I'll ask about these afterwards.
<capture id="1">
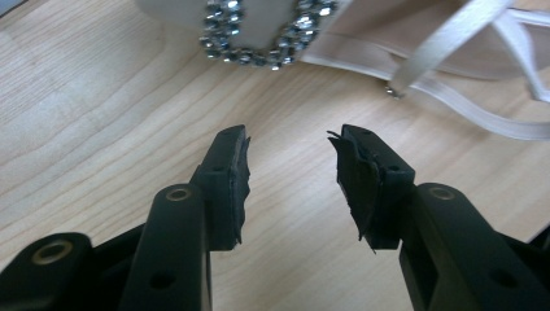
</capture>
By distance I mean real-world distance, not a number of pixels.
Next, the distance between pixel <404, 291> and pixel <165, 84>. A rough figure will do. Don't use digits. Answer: Two hundred two millimetres
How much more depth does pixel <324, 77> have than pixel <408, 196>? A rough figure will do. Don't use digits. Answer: Ninety-three millimetres
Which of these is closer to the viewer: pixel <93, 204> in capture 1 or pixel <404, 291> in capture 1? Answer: Pixel <93, 204> in capture 1
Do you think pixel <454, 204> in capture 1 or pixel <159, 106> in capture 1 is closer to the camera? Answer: Pixel <454, 204> in capture 1
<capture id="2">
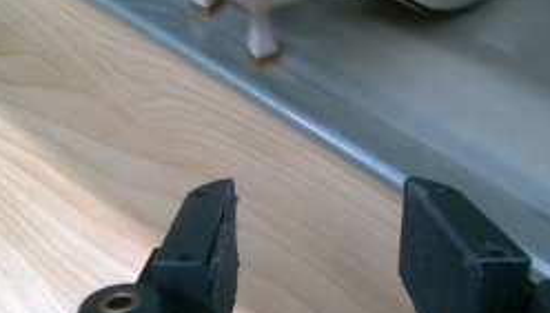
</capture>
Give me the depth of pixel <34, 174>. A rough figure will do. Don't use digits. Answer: Two hundred fifty-three millimetres
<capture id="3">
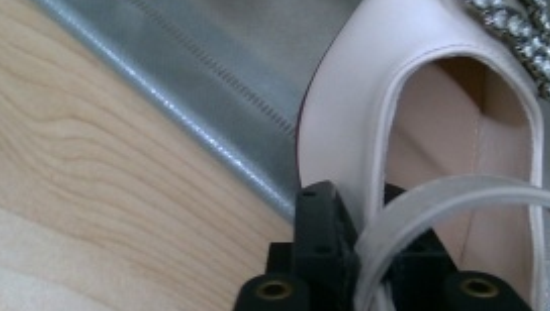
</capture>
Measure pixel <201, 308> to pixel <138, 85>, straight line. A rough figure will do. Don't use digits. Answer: Eighty-five millimetres
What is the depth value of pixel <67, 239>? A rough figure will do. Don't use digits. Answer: One hundred fifty-three millimetres
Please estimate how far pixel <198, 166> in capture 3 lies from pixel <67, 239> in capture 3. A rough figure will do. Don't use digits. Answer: Fifty millimetres
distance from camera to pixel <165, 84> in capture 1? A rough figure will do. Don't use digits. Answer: One hundred sixty-two millimetres
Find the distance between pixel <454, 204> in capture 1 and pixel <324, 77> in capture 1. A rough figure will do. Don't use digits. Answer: One hundred twenty-one millimetres
